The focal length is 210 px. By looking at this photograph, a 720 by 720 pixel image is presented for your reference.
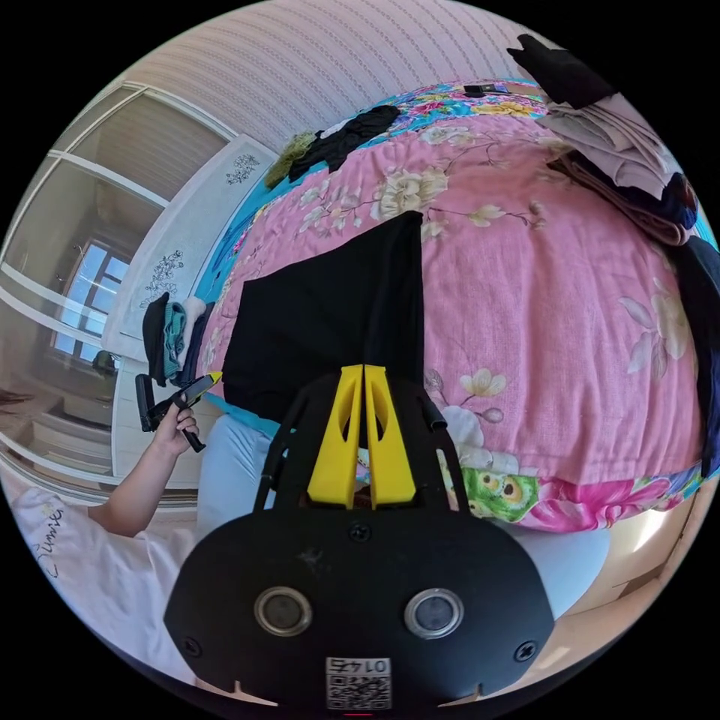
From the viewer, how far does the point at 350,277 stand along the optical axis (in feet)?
0.962

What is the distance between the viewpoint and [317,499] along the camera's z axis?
0.057 m

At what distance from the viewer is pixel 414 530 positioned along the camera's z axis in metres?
0.043

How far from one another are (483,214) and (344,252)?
216 mm

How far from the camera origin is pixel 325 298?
0.311 meters

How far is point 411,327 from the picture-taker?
223 millimetres

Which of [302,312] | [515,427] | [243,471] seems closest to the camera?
[515,427]

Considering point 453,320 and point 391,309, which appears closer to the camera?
point 453,320

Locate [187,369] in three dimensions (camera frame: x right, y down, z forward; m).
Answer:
(-0.626, 0.011, 0.620)

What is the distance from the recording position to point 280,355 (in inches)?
13.48

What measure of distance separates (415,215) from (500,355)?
21.4 cm

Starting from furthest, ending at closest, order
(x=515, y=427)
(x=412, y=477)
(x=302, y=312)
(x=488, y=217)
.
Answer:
(x=302, y=312), (x=488, y=217), (x=515, y=427), (x=412, y=477)

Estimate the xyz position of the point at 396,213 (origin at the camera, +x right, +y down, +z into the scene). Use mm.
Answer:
(66, -267, 309)

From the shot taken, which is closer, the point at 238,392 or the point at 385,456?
the point at 385,456

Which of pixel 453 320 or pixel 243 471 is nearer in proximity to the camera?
pixel 453 320

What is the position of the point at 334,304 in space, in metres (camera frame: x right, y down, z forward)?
(-0.036, -0.091, 0.299)

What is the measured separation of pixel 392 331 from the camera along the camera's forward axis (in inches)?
9.13

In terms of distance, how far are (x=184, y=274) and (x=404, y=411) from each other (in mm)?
1419

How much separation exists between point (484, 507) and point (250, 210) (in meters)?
1.558

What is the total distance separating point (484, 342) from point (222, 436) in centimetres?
55.2

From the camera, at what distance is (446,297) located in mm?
213

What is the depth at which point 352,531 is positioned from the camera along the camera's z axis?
45 millimetres

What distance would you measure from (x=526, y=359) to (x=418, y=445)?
159 mm
